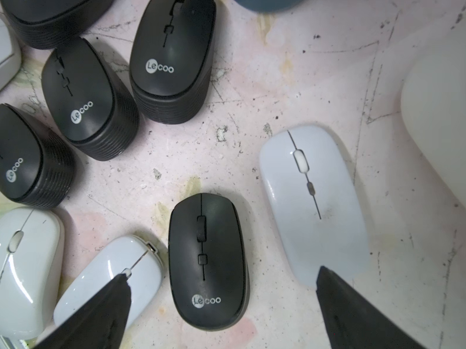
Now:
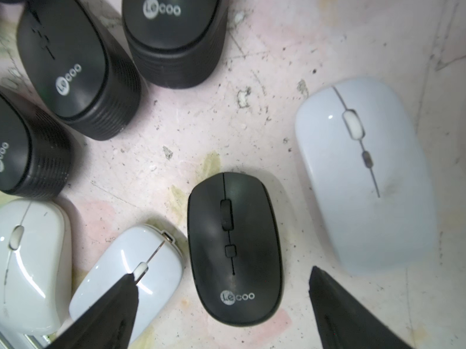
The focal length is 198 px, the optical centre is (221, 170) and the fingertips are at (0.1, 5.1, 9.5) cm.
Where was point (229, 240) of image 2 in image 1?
[201, 250]
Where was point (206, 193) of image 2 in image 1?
[186, 210]
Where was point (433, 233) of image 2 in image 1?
[366, 252]
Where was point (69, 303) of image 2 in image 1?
[54, 309]
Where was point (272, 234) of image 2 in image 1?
[238, 248]
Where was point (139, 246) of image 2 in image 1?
[125, 254]
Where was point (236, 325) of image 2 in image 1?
[205, 329]
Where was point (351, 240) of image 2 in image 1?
[301, 255]
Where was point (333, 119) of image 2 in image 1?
[287, 156]
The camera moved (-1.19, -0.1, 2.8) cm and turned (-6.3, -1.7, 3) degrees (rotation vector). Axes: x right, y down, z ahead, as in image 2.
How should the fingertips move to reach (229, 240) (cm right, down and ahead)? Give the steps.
In image 1: (201, 250)
Lens distortion: small
Without the rotation = (201, 250) rotated by (6.3, 1.7, -3) degrees = (211, 226)
Shift in x = 211 - 229 = -18 px
Pixels from centre = 211 - 221 = -10 px
Depth = (focal length × move right - pixels from centre × move ahead) / shift = (198 × (-1.19) - (-10) × 2.8) / (-18) = (-235.62 - (-28)) / (-18) = -207.62 / (-18) = 11.5 cm
Right of the camera ≈ 0.4 cm
Down from the camera ≈ 3.8 cm
Offset = (right, down, depth) - fingertips = (0.4, 3.8, 11.5) - (0.1, 5.1, 9.5) = (0.3, -1.3, 2.0) cm
Would closing now pinch that exact spot? no
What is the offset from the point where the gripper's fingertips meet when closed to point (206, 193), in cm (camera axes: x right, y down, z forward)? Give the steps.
In image 1: (186, 210)
Lens distortion: small
Without the rotation = (186, 210) rotated by (6.3, 1.7, -3) degrees = (194, 189)
Shift in x = 194 - 206 = -12 px
Pixels from centre = 194 - 221 = -27 px
Depth = (focal length × move right - pixels from centre × move ahead) / shift = (198 × (-1.19) - (-27) × 2.8) / (-12) = (-235.62 - (-75.6)) / (-12) = -160.02 / (-12) = 13.3 cm
Right of the camera = (x - centre x) × depth / focal length = (206 - 221) × 13.3 / 198 = -1.0 cm
Down from the camera = (y - centre y) × depth / focal length = (193 - 170) × 13.3 / 198 = 1.5 cm
Offset = (right, down, depth) - fingertips = (-1.0, 1.5, 13.3) - (0.1, 5.1, 9.5) = (-1.1, -3.6, 3.8) cm
Would closing now pinch that exact spot? no
